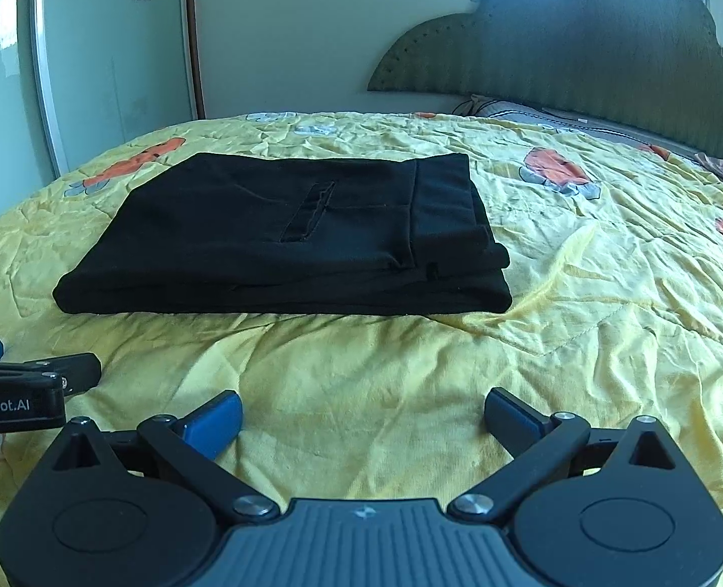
Give the depth of the pants @ <294, 241> relative to the camera. In mm, please. Return JSON. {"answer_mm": 202}
Taking depth into account, what's the distance between the pants @ <294, 241> and the quilt @ <620, 282>? In mm, please. Return JSON. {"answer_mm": 209}
Check whether the distance from the camera to the surface at <312, 137> exceeds 1000 mm. Return JSON. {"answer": false}
Measured from the camera, is the surface at <342, 473> farther than the quilt @ <620, 282>? Return JSON. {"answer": false}
Looking at this photo, would you say the surface at <465, 203> is nearer to the camera than the surface at <638, 353>? Return JSON. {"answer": false}
